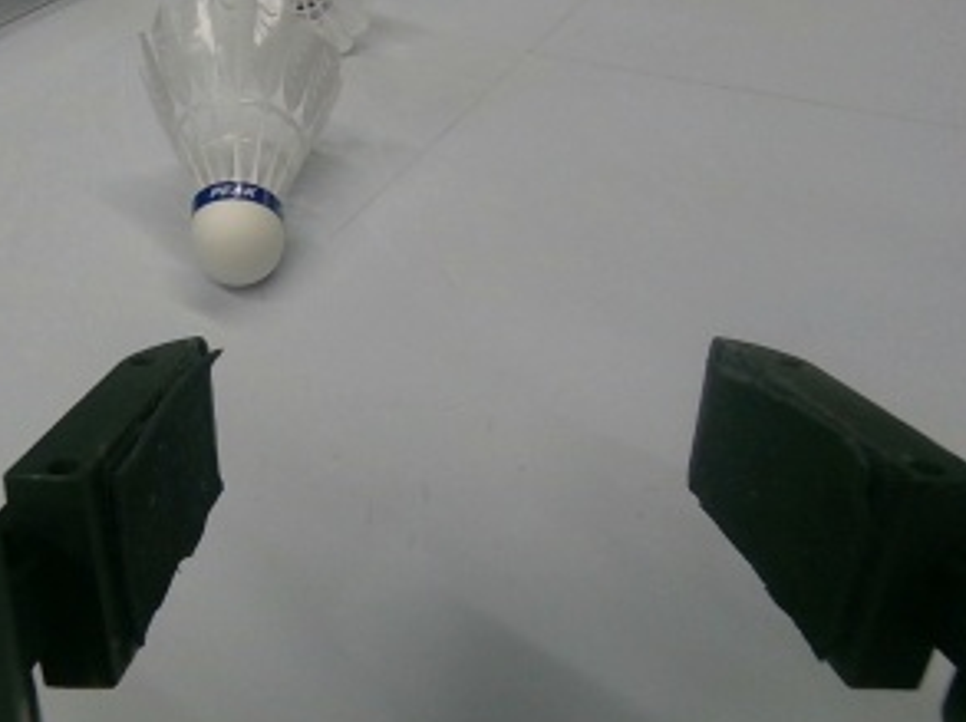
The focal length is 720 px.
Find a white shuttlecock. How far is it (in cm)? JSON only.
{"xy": [242, 67], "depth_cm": 25.6}
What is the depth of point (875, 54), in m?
0.317
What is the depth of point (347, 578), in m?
0.170
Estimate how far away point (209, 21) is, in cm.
25.9
